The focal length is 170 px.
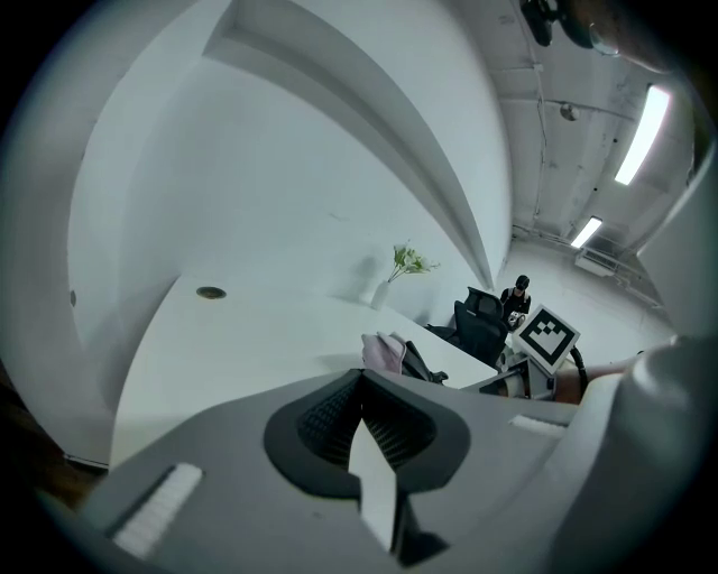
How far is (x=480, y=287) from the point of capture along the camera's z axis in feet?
9.04

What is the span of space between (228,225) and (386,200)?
1.923 ft

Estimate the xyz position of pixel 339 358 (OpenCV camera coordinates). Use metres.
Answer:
(-0.036, 0.136, 0.302)

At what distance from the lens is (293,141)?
14.87 inches

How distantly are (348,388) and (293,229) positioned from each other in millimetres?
494

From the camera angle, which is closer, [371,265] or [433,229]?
[371,265]

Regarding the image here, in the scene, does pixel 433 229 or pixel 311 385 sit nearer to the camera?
pixel 311 385

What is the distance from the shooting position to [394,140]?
0.57 metres

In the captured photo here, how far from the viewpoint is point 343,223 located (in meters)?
0.59

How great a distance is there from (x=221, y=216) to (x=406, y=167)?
75.3cm

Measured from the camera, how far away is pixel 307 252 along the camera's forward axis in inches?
21.21

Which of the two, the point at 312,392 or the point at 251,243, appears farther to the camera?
the point at 251,243

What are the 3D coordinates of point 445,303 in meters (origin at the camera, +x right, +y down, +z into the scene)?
(0.892, 0.178, 1.608)

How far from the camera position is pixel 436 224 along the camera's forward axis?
991 mm

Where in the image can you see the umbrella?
[384, 351]

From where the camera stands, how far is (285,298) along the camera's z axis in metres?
0.47

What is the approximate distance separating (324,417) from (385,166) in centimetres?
77.5

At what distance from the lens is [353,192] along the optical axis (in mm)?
563
